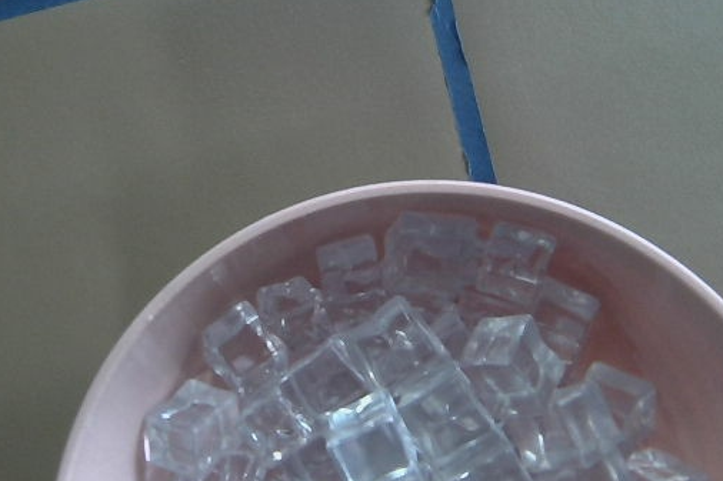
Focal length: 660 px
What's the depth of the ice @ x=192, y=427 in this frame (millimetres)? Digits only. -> 208
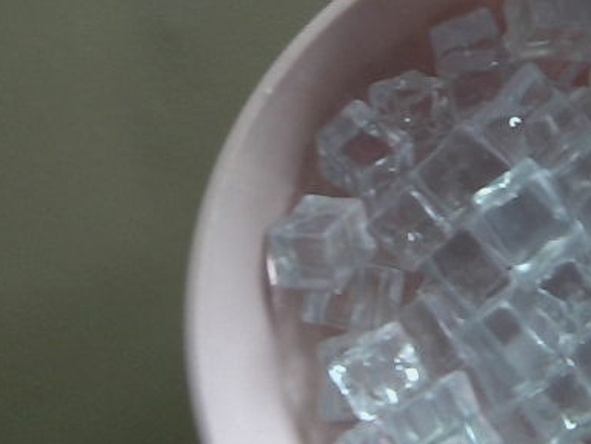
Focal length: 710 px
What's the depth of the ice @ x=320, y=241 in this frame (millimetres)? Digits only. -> 201
